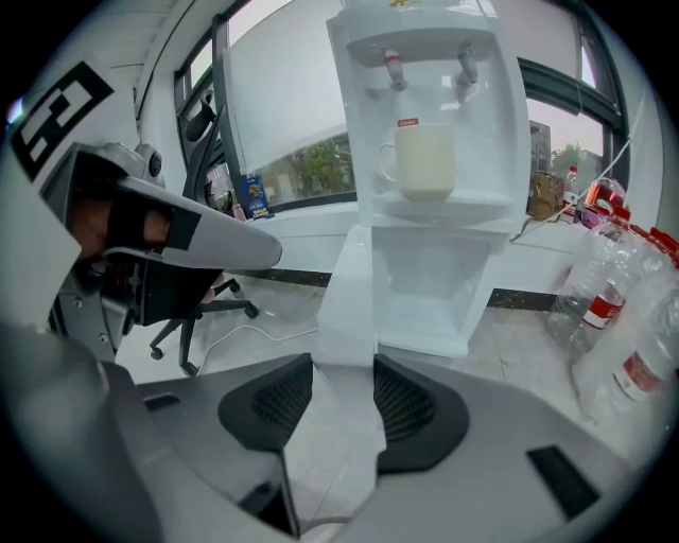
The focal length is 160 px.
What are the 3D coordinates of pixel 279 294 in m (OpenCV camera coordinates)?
(-0.358, 0.115, 0.884)

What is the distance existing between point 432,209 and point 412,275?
1.008 ft

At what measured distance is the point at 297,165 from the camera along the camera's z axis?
92.9 centimetres

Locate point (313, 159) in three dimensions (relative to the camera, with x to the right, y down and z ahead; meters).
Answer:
(-0.177, -0.717, 0.869)

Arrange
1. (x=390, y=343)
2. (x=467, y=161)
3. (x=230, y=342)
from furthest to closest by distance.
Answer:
(x=230, y=342) > (x=390, y=343) > (x=467, y=161)

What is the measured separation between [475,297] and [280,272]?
947 mm

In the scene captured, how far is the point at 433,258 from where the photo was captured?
0.434 meters

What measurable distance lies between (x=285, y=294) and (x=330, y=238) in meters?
0.423

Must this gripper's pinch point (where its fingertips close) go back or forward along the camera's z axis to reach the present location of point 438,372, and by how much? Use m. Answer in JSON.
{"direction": "back", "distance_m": 0.038}

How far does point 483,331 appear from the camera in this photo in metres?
0.451

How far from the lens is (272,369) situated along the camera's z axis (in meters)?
0.076

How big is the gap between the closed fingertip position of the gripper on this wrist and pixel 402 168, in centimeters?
22.9

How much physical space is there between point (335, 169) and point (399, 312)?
86.3cm

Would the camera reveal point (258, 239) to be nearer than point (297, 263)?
Yes

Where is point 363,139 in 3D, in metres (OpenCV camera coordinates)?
(0.035, -0.221, 0.216)

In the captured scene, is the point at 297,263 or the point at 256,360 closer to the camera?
the point at 256,360

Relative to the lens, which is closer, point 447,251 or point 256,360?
point 447,251

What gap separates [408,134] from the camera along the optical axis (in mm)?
150

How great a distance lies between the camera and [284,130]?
0.791 metres

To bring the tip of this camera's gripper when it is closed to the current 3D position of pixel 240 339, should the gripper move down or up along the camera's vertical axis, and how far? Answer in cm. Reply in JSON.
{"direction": "down", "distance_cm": 24.4}

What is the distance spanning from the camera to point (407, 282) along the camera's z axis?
510 millimetres

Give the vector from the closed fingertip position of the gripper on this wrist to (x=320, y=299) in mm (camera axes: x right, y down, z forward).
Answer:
(-96, 71, 673)

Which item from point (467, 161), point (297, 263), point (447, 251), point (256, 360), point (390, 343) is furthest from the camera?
point (297, 263)

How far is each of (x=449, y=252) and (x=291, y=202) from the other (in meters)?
0.981

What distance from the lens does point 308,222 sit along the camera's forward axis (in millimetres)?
681

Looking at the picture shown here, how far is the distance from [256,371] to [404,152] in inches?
10.34

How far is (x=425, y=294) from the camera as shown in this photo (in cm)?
51.7
